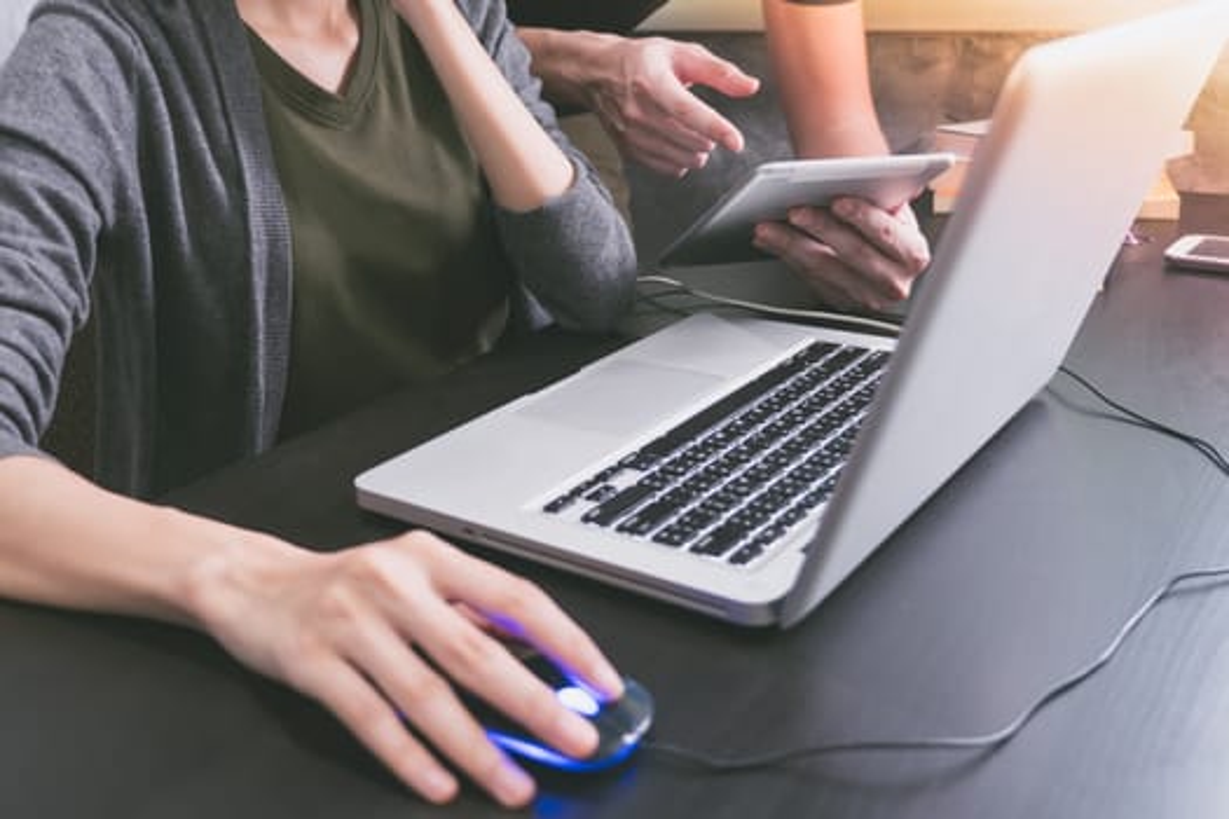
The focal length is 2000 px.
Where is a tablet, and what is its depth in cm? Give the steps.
Position in the image: (794, 193)
Edge pixels: (661, 256), (953, 155)
Size in pixels = sqrt((953 - 661)^2 + (256 - 155)^2) = 309 px
Physical size ≈ 20.5 cm
Distance = focal length * physical size / size in pixels = 2000 * 20.5 / 309 = 132.7 cm
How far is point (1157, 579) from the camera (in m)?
1.015
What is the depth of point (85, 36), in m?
1.241
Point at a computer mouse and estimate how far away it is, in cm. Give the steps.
Position in the image: (579, 700)
Edge pixels: (483, 726), (651, 719)
Size in pixels = sqrt((651 - 483)^2 + (726 - 719)^2) = 168 px
Physical size ≈ 7.4 cm
Distance = focal length * physical size / size in pixels = 2000 * 7.4 / 168 = 88.1 cm
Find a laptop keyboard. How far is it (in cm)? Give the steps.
Position in the image: (738, 462)
Edge pixels: (548, 513), (888, 356)
Size in pixels = sqrt((888 - 548)^2 + (513 - 356)^2) = 374 px
Physical size ≈ 20.5 cm
Distance = focal length * physical size / size in pixels = 2000 * 20.5 / 374 = 109.6 cm
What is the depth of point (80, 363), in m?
1.535
